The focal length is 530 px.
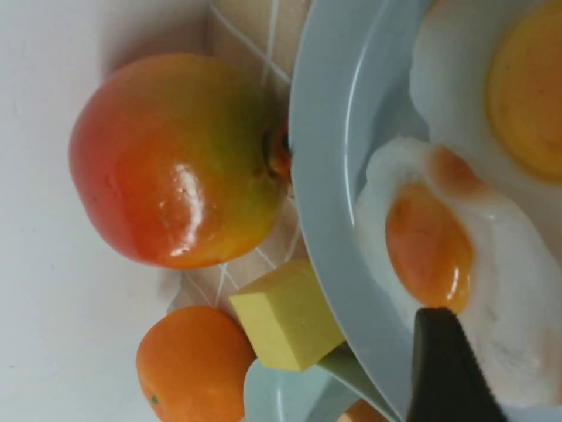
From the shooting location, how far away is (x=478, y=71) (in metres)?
0.11

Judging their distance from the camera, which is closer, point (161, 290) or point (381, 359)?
point (381, 359)

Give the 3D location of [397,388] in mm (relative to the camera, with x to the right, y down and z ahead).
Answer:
(41, 63, 186)

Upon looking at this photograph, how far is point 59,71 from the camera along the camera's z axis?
0.20 meters

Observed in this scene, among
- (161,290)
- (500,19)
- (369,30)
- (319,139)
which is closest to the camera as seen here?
(500,19)

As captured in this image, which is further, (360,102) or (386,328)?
(386,328)

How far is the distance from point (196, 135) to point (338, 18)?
2.11 inches

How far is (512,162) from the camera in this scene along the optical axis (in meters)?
0.11

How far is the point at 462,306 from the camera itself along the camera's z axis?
12.6 centimetres

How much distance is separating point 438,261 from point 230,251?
79mm

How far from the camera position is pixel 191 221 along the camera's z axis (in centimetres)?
16.8

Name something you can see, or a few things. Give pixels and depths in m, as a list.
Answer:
- egg [488, 305]: 0.118 m

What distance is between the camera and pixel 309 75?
160 millimetres

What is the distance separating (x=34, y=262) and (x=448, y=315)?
22.8 centimetres

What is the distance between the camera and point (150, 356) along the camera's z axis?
301mm

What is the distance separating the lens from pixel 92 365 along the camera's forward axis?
0.38 meters

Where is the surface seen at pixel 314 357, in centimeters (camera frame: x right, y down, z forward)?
(1.3, 5.7, 20.6)

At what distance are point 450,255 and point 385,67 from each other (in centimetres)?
5.7
